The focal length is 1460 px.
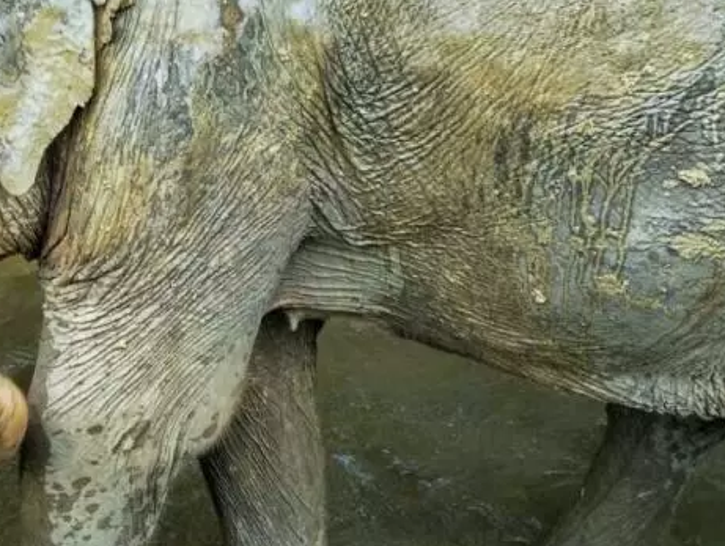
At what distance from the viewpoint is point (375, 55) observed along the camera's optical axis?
249 cm

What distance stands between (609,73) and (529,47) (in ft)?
0.45

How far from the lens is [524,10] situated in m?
2.45

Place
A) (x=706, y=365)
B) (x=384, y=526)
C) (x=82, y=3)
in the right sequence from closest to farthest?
(x=82, y=3)
(x=706, y=365)
(x=384, y=526)

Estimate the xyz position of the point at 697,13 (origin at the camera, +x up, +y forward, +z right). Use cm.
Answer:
(43, 243, 54)

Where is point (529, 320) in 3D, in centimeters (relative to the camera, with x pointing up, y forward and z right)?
(-8, 272, 30)

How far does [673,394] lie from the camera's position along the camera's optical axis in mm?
2843

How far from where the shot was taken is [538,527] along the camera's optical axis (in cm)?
385

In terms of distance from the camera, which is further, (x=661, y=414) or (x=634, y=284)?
(x=661, y=414)

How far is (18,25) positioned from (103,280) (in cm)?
47

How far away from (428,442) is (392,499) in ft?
1.01

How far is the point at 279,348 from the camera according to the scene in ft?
10.2

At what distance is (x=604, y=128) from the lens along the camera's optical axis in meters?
2.49

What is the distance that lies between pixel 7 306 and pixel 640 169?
2.95m

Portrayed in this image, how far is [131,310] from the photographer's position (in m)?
2.54

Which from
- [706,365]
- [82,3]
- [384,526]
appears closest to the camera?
[82,3]

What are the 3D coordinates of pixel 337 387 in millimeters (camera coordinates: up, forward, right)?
(-345, 4482, -80)

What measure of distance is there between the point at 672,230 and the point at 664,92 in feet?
0.82

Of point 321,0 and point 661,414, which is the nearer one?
point 321,0

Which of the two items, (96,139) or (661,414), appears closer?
(96,139)

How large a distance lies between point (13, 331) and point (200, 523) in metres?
1.31

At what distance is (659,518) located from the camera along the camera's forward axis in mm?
3491

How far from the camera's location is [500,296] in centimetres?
270
